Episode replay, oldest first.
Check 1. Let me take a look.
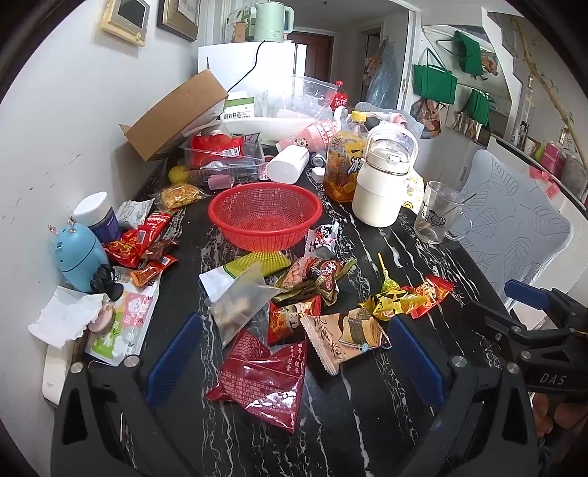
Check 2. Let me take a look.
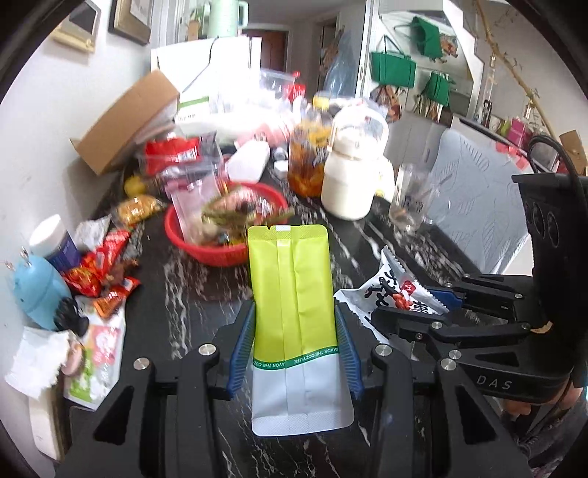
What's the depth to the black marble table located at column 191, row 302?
About 255mm

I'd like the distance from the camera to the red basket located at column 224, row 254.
About 246mm

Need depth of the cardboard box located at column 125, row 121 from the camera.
About 288mm

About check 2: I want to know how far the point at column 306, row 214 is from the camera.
About 410mm

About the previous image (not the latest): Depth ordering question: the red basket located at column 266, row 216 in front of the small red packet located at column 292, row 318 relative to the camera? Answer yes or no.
No

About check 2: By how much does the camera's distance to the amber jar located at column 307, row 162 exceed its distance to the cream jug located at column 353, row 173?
About 62mm

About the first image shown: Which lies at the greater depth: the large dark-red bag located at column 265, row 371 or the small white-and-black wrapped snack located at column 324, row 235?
The small white-and-black wrapped snack

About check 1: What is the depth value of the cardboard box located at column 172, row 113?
About 360mm

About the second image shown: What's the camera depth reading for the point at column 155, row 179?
About 406mm

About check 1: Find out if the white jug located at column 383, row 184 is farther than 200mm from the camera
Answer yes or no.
Yes

